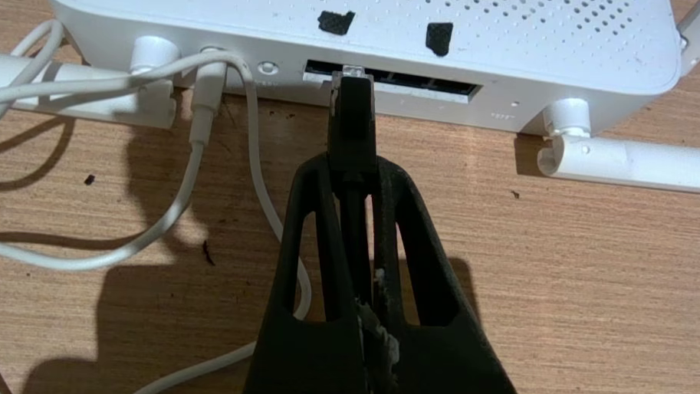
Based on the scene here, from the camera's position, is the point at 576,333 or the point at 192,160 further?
the point at 576,333

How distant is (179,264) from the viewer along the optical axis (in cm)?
14.4

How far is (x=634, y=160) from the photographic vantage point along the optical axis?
15.9cm

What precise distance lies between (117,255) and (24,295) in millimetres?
31

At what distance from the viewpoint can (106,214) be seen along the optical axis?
0.473 ft

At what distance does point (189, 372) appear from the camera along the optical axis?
0.131 meters

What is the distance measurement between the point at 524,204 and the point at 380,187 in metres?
0.079

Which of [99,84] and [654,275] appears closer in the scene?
[99,84]

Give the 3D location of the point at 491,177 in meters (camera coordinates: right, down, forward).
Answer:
(0.048, -0.007, 0.176)

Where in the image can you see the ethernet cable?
[351,114]

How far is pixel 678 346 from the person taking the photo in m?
0.170

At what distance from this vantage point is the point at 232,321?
0.142 metres

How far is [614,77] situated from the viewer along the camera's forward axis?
0.509 ft

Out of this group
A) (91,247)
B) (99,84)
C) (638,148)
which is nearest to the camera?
(99,84)

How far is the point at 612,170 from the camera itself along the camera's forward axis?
15.7 centimetres

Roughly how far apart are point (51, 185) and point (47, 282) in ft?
0.098

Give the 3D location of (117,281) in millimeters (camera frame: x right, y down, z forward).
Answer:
(-68, 25, 138)

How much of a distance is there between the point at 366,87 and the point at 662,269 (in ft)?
0.417
